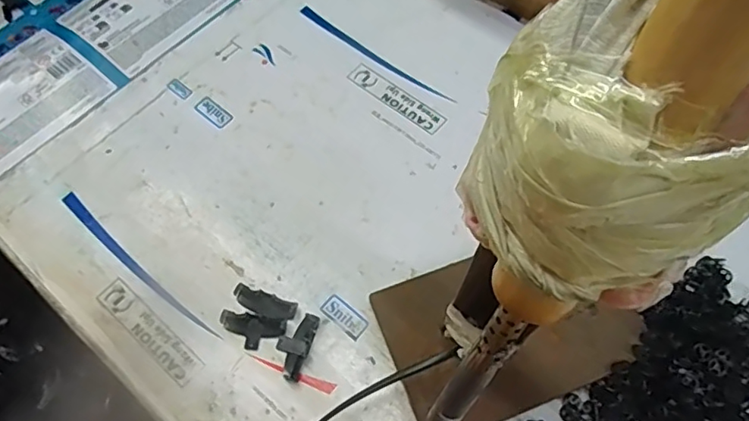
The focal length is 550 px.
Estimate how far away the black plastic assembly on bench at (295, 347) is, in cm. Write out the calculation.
Edges: (308, 313), (285, 378)
Actual size ~ 4.4 cm
Apparent size = sqrt((308 - 285)**2 + (378 - 313)**2) = 69 px
Distance from the camera = focal length * actual size / apparent size = 550 * 4.4 / 69 = 35.1 cm
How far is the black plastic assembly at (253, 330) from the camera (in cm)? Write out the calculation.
Edges: (219, 319), (285, 333)
Actual size ~ 4.4 cm
Apparent size = sqrt((285 - 219)**2 + (333 - 319)**2) = 67 px
Distance from the camera = focal length * actual size / apparent size = 550 * 4.4 / 67 = 36.1 cm
